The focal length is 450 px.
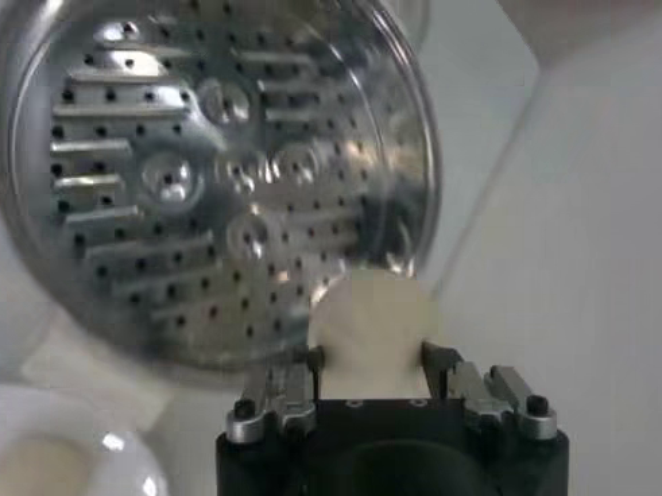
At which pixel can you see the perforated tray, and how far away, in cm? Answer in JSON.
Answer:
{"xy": [211, 162], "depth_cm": 33.8}

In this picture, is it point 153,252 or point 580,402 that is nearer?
point 153,252

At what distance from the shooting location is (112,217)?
306mm

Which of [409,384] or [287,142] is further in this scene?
[287,142]

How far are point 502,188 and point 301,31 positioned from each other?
0.423m

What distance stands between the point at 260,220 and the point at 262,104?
3.60 inches

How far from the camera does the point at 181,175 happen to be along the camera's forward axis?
328 mm

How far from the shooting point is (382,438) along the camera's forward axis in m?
0.144

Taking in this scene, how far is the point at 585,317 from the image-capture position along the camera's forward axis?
0.449m

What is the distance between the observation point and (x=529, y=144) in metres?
0.690

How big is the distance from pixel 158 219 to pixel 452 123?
1.552 feet

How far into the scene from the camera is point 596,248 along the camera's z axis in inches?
19.29

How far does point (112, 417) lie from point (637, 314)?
505 mm

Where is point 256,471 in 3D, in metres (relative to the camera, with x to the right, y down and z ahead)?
(-0.022, 0.066, 0.133)

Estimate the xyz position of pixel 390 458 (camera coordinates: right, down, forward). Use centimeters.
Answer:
(1.7, 6.2, 12.9)

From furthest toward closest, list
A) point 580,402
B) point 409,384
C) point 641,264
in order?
point 641,264 → point 580,402 → point 409,384

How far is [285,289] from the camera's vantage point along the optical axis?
364 mm

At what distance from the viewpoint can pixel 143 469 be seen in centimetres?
43.5
